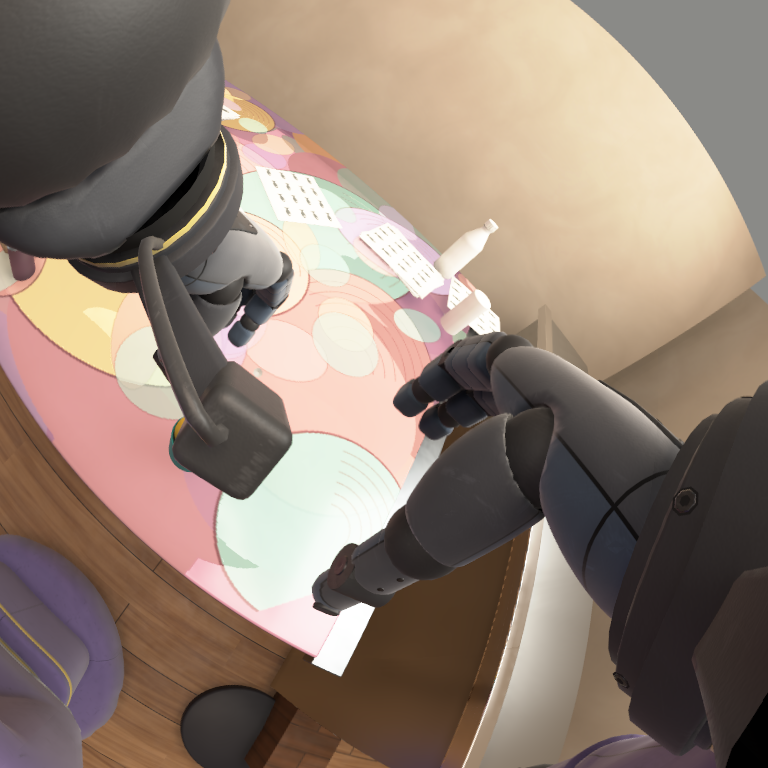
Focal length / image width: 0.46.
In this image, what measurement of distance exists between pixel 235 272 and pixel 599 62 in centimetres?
155.7

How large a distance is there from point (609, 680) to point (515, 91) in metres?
2.101

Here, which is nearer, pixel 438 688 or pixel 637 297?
pixel 438 688

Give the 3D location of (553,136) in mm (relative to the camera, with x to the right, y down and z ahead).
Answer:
(653, -954, 999)

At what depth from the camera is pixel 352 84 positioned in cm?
112.8

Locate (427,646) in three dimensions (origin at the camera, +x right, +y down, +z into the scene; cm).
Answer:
(8.6, 52.0, 55.3)

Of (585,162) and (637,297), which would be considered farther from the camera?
(637,297)

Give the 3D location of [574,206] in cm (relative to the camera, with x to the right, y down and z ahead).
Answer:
(76.6, -71.4, 113.6)

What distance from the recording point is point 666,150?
813 mm

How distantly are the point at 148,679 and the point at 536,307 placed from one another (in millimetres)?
2018

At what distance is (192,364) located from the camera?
0.067m

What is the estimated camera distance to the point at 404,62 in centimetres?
100.2

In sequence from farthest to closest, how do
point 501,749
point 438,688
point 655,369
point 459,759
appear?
point 655,369 > point 438,688 > point 501,749 > point 459,759

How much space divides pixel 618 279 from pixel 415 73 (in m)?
1.216

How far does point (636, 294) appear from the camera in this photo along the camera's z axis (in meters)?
1.219

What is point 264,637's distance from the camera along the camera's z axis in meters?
0.846

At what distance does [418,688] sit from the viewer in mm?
472

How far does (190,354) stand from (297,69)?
1850mm

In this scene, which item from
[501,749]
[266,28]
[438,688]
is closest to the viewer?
[501,749]

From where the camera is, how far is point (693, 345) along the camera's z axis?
4.375 feet

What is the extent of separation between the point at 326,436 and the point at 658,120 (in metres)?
1.578

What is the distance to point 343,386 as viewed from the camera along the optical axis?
569 mm

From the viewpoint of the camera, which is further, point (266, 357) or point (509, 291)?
point (509, 291)
